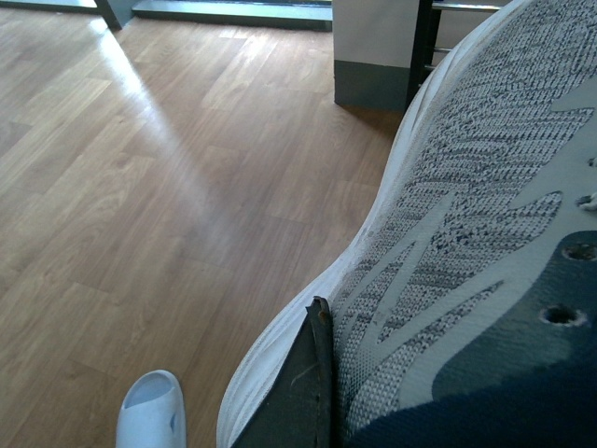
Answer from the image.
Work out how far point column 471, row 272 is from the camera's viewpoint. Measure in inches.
2.7
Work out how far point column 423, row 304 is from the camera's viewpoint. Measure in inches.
2.8
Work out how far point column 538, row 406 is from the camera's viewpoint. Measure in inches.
2.0
